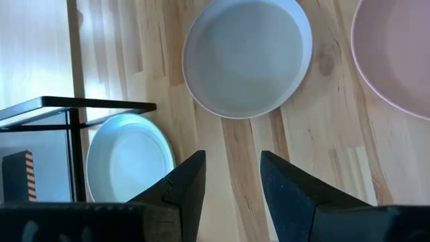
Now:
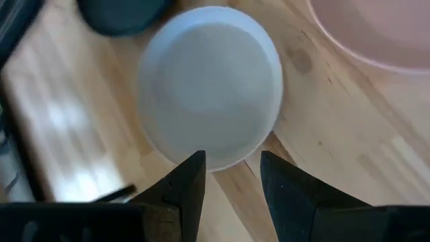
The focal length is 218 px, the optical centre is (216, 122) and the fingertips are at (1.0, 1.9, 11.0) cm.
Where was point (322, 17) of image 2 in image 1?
[357, 42]
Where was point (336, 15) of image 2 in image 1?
[367, 43]
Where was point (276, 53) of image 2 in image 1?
[310, 51]
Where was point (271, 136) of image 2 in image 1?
[277, 110]
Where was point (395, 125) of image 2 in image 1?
[365, 138]
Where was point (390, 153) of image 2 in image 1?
[351, 156]
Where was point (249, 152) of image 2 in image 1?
[255, 115]
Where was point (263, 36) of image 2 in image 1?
[307, 33]
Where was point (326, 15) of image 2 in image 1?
[360, 39]
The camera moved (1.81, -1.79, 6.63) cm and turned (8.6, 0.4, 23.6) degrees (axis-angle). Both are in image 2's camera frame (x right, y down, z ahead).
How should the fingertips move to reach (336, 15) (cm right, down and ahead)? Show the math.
Match in image 1: (367, 43)
Lens distortion: small
Corrected for the turn = (367, 43) rotated by (-8.6, -0.4, -23.6) degrees = (321, 29)
Parallax in x = 321 − 336 = -15 px
Pixels from centre = 321 − 216 = 105 px
Depth = (focal length × move right − pixels from centre × move ahead) / parallax = (218 × 1.81 − 105 × 6.63) / (-15) = (394.58 − 696.15) / (-15) = -301.57 / (-15) = 20.1 cm
Right of the camera ≈ 11.2 cm
Down from the camera ≈ -10.0 cm
From the fingertips = (right, down, depth) − fingertips = (11.2, -10.0, 20.1) − (1.0, 1.9, 11.0) = (10.2, -11.9, 9.1) cm
Between the fingers? no
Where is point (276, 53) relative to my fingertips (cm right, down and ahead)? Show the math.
Match in image 1: (310, 51)
Lens distortion: small
Corrected for the turn = (310, 51) rotated by (-8.6, -0.4, -23.6) degrees = (276, 56)
Parallax in y = 56 − 53 = 3 px, too small to triangulate
Depth ≈ 22.0 cm
Right of the camera = (x − centre x) × depth / focal length = (276 − 216) × 22.0 / 218 = 6.1 cm
Down from the camera = (y − centre y) × depth / focal length = (53 − 122) × 22.0 / 218 = -7.0 cm
From the fingertips = (right, down, depth) − fingertips = (6.1, -7.0, 22.0) − (1.0, 1.9, 11.0) = (5.1, -8.9, 11.0) cm
Between the fingers? no
